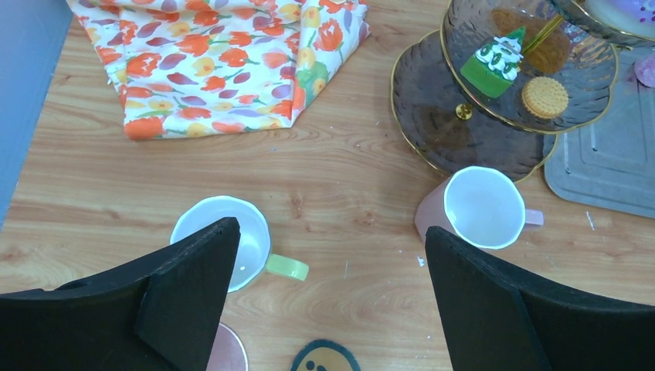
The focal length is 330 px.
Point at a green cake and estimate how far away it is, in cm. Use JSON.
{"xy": [490, 69], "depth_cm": 32.4}
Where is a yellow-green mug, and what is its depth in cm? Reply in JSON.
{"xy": [258, 260], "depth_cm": 29.0}
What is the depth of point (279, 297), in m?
0.38
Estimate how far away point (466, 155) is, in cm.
45.6
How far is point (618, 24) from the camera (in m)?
0.23
